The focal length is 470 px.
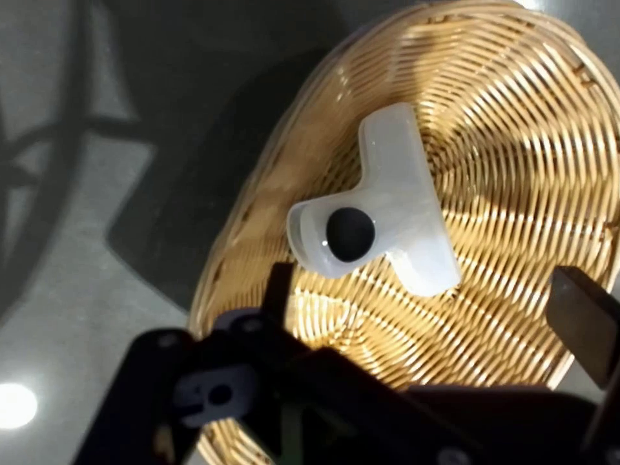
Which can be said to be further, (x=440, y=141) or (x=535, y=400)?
(x=440, y=141)

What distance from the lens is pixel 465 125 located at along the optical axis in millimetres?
231

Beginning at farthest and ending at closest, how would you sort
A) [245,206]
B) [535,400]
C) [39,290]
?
[39,290], [245,206], [535,400]

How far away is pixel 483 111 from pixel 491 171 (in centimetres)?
3.2

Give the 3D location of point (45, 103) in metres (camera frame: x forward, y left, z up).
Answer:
(0.210, 0.113, 0.055)

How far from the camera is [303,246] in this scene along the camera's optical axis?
0.195 meters

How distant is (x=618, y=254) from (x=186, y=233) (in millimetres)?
192

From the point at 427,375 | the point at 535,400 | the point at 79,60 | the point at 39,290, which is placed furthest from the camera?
the point at 427,375

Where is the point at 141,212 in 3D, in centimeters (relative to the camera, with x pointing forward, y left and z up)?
(22.6, 7.8, 0.9)

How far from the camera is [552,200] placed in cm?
21.4

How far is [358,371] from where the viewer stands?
91 millimetres

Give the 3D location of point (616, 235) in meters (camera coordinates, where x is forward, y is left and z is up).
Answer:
(0.192, -0.129, -0.001)

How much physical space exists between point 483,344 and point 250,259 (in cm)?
12.5

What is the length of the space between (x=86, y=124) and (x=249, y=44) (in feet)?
0.261

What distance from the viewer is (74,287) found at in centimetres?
23.1

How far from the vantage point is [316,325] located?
253 mm

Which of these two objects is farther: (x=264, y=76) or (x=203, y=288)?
(x=264, y=76)

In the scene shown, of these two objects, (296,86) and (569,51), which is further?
(296,86)

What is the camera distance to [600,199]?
0.196 m

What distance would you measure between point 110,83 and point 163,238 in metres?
0.072

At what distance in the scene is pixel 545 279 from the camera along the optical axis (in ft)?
0.710

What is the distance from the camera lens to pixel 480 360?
0.767 feet

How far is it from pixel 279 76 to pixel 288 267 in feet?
0.353
